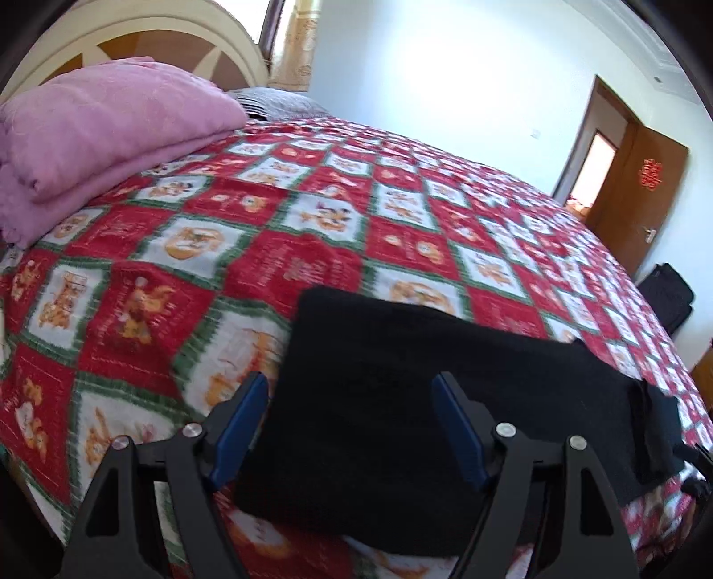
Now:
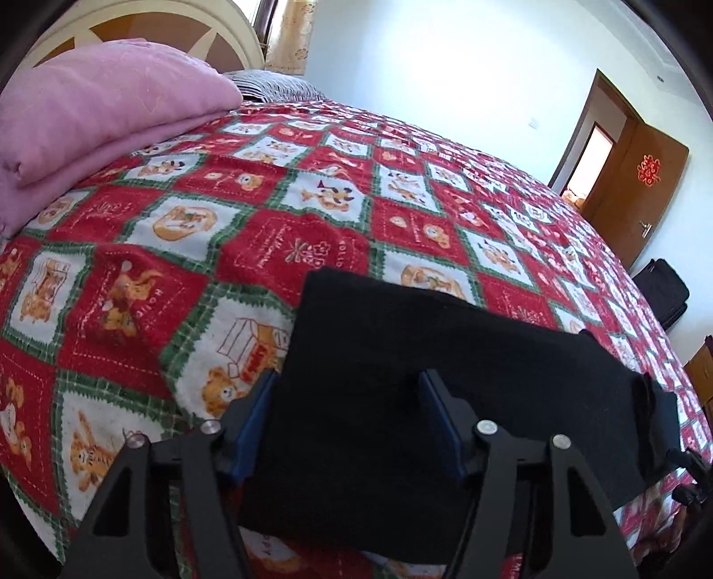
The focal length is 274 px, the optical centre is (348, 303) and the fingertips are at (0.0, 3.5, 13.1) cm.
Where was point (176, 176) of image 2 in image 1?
[185, 197]
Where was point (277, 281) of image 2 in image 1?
[276, 297]
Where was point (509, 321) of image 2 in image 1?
[497, 333]
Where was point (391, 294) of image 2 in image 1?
[377, 309]
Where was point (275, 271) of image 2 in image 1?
[274, 288]
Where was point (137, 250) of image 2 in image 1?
[150, 267]
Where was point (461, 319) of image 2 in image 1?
[450, 330]
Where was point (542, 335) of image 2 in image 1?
[533, 345]
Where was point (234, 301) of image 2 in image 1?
[238, 314]
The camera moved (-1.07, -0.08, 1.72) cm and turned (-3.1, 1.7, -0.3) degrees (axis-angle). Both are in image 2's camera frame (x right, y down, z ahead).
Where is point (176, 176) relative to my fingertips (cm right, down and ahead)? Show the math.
In image 1: (185, 197)
Lens distortion: too large to triangulate
Estimated depth: about 21.6 cm
Right of the camera: about -17.5 cm
Down from the camera: about -13.0 cm
From the fingertips = (right, down, depth) - fingertips = (-17.5, -13.0, 21.6) - (0.0, 3.5, 13.1) = (-17.5, -16.5, 8.5) cm
If I closed now, would that point be between the fingertips? no
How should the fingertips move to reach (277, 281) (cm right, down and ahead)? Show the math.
In image 1: (276, 297)
Lens distortion: small
With the camera's turn undone = (276, 297) rotated by (3.1, -1.7, 0.3) degrees = (267, 282)
Parallax in x = 267 - 277 = -10 px
Pixels from centre = 267 - 348 = -81 px
Depth = (focal length * move right - pixels from centre * move ahead) / parallax = (274 * (-1.07) - (-81) * 1.72) / (-10) = (-293.18 - (-139.32)) / (-10) = -153.86 / (-10) = 15.4 cm
Right of the camera = (x - centre x) * depth / focal length = (277 - 348) * 15.4 / 274 = -4.0 cm
Down from the camera = (y - centre y) * depth / focal length = (281 - 303) * 15.4 / 274 = -1.2 cm
From the fingertips = (right, down, depth) - fingertips = (-4.0, -1.2, 15.4) - (0.0, 3.5, 13.1) = (-4.0, -4.7, 2.3) cm
If I closed now, would that point be between the fingertips? no
